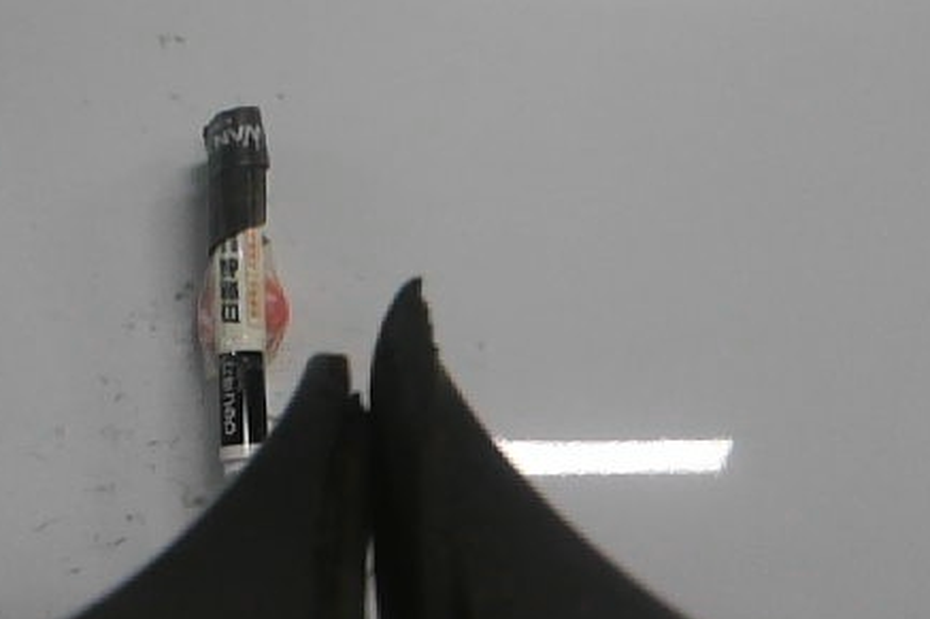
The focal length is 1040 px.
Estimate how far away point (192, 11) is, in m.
0.39
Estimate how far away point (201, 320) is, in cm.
33.8
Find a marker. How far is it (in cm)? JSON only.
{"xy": [241, 309], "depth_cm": 32.8}
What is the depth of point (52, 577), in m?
0.33
